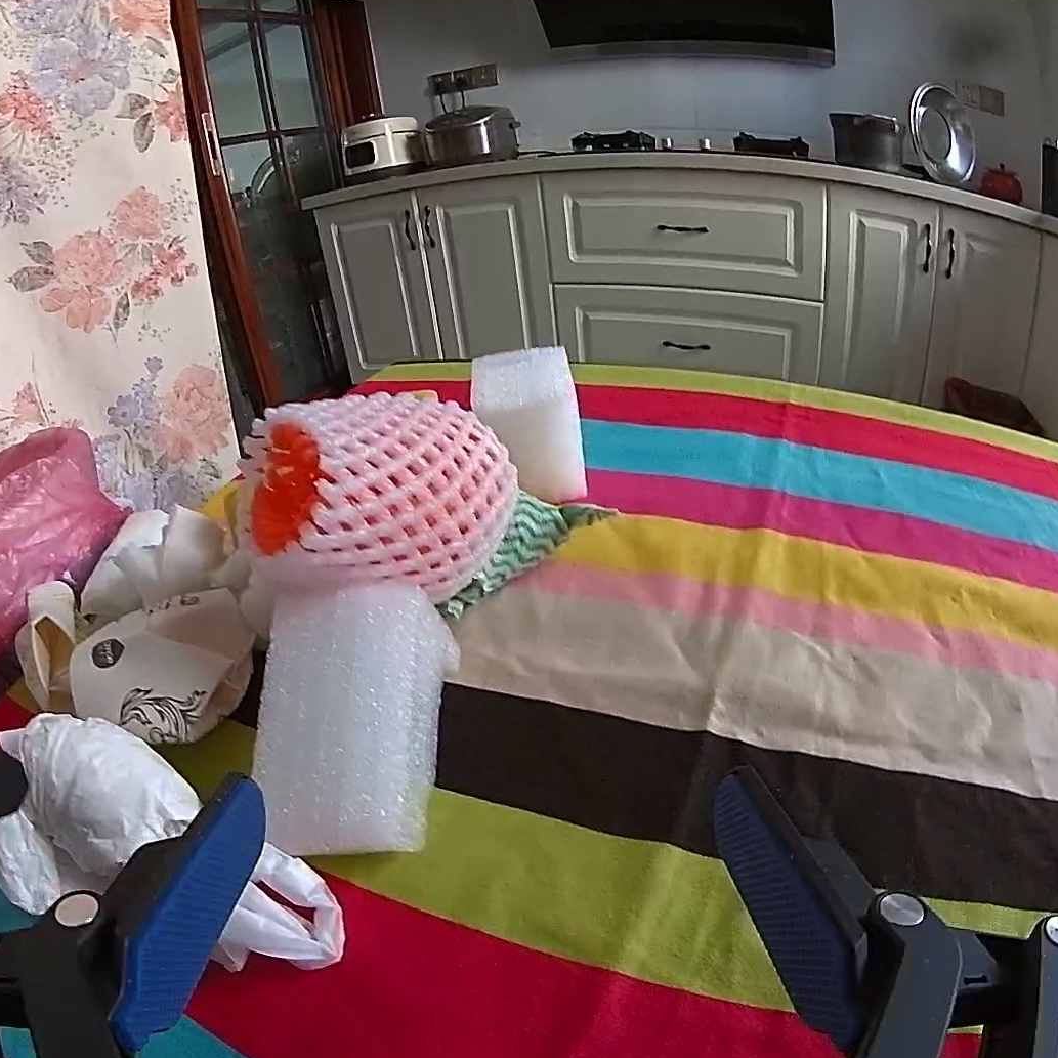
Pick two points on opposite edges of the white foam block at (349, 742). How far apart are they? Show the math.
Actual size ≈ 8.4 cm
Edges: (333, 852), (373, 584)
Size in the image = sqrt((373 - 333)^2 + (852 - 584)^2) = 271 px
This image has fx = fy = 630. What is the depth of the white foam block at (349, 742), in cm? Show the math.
Distance = focal length * actual size / size in the image = 630 * 8.4 / 271 = 19.5 cm
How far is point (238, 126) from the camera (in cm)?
149.5
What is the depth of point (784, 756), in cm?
19.6
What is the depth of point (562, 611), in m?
0.266
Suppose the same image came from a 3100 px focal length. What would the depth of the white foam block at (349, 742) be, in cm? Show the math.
Distance = focal length * actual size / size in the image = 3100 * 8.4 / 271 = 96.1 cm
